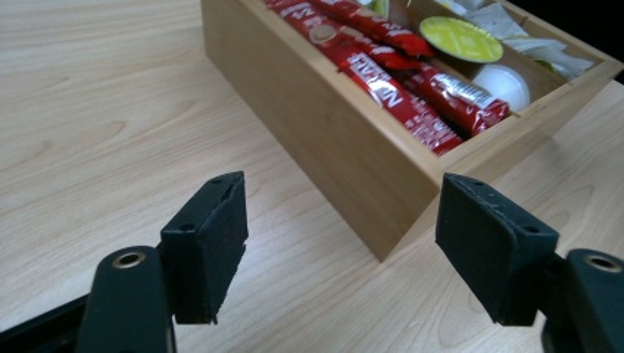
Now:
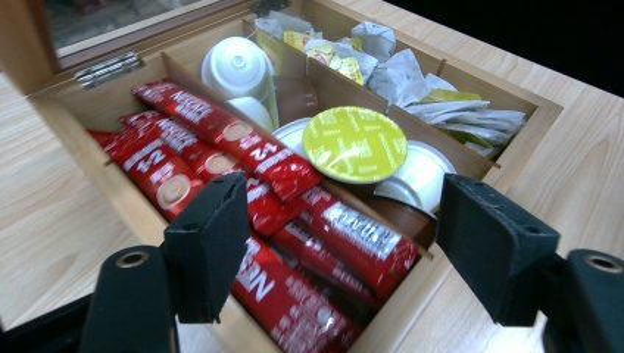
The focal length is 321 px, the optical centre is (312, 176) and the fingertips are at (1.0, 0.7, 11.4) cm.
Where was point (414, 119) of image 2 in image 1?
[502, 44]
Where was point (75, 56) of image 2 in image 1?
out of view
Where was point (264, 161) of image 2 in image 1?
[392, 30]
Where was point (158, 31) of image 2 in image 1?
out of view
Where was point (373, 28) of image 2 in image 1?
out of view
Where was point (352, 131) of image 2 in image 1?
[459, 31]
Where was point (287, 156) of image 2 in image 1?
[409, 33]
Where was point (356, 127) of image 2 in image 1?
[463, 30]
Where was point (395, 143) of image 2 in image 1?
[493, 46]
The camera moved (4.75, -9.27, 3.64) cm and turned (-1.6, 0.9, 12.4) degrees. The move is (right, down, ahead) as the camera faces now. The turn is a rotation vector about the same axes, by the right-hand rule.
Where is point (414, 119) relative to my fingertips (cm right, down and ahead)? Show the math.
In image 1: (502, 44)
Lens distortion: small
Corrected for the turn = (502, 44) rotated by (1.6, -0.9, -12.4) degrees = (464, -3)
Disparity in y = -3 - 119 = -122 px
Pixels from centre = -3 - 176 = -179 px
Depth = (focal length * move down - pixels from centre * move ahead) / disparity = (321 * (-9.27) - (-179) * 3.64) / (-122) = (-2975.67 - (-651.56)) / (-122) = -2324.11 / (-122) = 19.1 cm
Right of the camera = (x - centre x) * depth / focal length = (414 - 312) * 19.1 / 321 = 6.1 cm
Down from the camera = (y - centre y) * depth / focal length = (119 - 176) * 19.1 / 321 = -3.4 cm
From the fingertips = (right, down, depth) - fingertips = (6.1, -3.4, 19.1) - (1.0, 0.7, 11.4) = (5.1, -4.1, 7.7) cm
Between the fingers? no
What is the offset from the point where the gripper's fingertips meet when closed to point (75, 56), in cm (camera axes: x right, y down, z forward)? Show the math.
In image 1: out of view, so can't triangulate
Depth ≈ 18.4 cm
Right of the camera ≈ -13.7 cm
Down from the camera ≈ -7.0 cm
From the fingertips = (right, down, depth) - fingertips = (-13.7, -7.0, 18.4) - (1.0, 0.7, 11.4) = (-14.7, -7.7, 7.0) cm
Between the fingers? no
